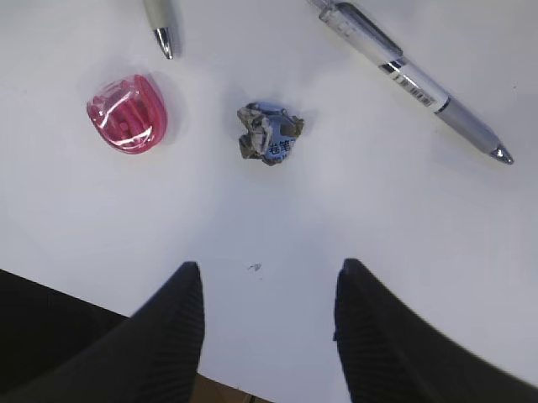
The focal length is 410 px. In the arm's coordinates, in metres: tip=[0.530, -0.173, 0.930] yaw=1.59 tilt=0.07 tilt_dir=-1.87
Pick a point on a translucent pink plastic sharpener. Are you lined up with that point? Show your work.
Translucent pink plastic sharpener: at (126, 112)
Going straight down, the gripper lands at: (278, 143)
Gap right in the image ≈ -0.085 m
Gap up in the image ≈ 0.017 m
Image right, in the arm's axes = (cos(yaw), sin(yaw)) = (cos(1.59), sin(1.59)) = (-0.019, 1.000)
Image up, in the arm's axes = (-sin(yaw), cos(yaw)) = (-1.000, -0.019)
Move = gap right · image right + gap up · image up = -0.085 · (-0.019, 1.000) + 0.017 · (-1.000, -0.019) = (-0.015, -0.085) m
New position = tip + move = (0.530, -0.173) + (-0.015, -0.085) = (0.515, -0.258) m
Length of the move = √((-0.015)² + (-0.085)²) = 0.086 m
Lined up (within 0.02 m)? 0.086 ≥ 0.02, so no
